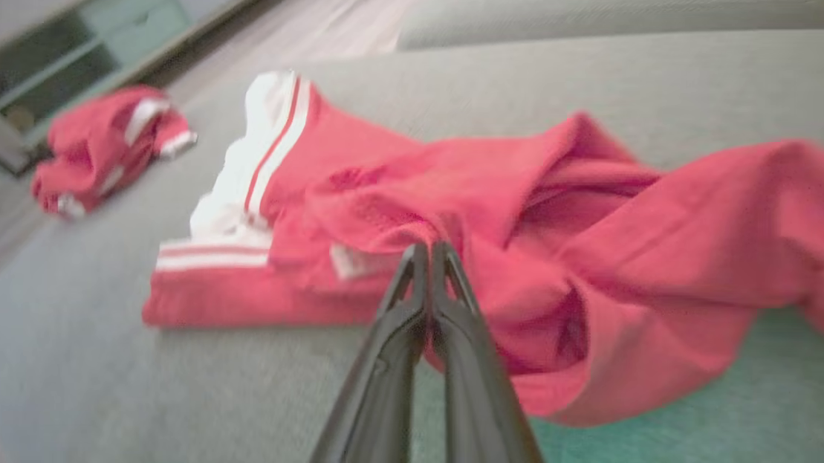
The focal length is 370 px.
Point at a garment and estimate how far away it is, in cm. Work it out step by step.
Pixel: (125, 129)
Opposite edges: (32, 191), (169, 102)
Size in pixels = sqrt((169 - 32)^2 + (191 - 102)^2) = 163 px
Physical size ≈ 16.1 cm
Distance = focal length * physical size / size in pixels = 370 * 16.1 / 163 = 36.5 cm
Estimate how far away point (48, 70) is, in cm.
153.8
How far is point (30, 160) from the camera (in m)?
1.573
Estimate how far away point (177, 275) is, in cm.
20.9
